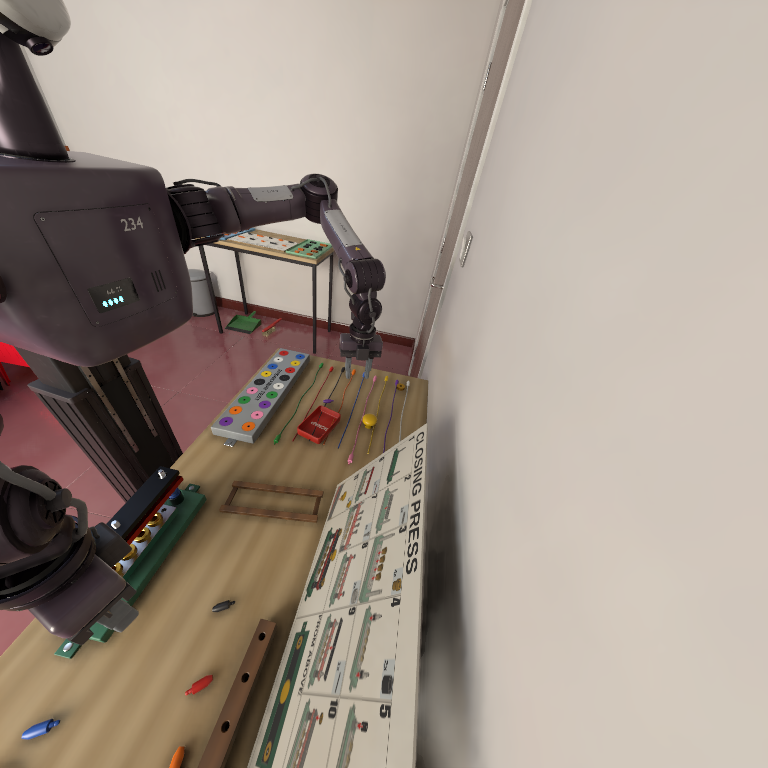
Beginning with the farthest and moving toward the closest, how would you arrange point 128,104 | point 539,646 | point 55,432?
point 128,104 → point 55,432 → point 539,646

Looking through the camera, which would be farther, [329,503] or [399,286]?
[399,286]

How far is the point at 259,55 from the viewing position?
1.747 m

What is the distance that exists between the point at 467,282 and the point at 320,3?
216.4 cm

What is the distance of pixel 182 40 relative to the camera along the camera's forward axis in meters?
1.758

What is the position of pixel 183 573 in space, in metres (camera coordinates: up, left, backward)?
(-0.332, 0.351, -0.489)

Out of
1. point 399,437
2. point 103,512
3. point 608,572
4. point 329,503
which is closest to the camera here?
point 608,572

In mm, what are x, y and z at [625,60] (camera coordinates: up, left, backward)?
(275, -205, -237)

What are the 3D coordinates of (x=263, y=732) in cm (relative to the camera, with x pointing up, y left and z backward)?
(-44.9, 15.5, -35.9)

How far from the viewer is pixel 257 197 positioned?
0.637 m

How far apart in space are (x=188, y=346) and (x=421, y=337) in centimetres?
188.6

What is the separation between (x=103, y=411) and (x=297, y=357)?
509 millimetres

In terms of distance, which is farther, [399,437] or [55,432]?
[55,432]

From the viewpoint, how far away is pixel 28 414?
1580 millimetres

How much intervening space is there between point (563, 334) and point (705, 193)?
113 mm

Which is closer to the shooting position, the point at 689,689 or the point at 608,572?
the point at 689,689

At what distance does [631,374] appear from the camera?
0.536ft

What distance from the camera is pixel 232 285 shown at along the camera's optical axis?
8.914 feet

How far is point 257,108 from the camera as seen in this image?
6.233 feet

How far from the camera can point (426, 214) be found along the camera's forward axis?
2120 millimetres

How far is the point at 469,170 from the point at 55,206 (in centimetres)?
139.9

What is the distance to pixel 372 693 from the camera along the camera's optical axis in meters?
0.269

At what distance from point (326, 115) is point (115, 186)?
2.098 meters
